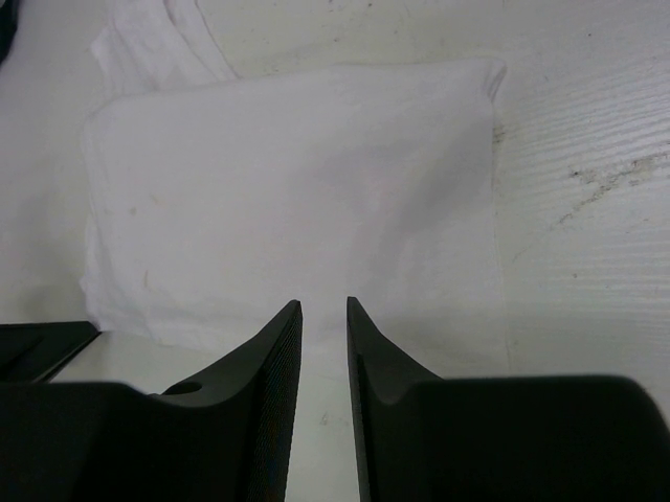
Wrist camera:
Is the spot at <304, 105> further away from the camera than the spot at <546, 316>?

yes

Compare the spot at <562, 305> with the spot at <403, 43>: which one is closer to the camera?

the spot at <562, 305>

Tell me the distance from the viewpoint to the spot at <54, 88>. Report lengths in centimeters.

41.6 cm

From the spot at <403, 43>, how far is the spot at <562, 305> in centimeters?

14.6 cm

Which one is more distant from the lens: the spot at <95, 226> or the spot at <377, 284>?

the spot at <95, 226>

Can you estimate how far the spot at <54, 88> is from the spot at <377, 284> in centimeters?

41.3 cm

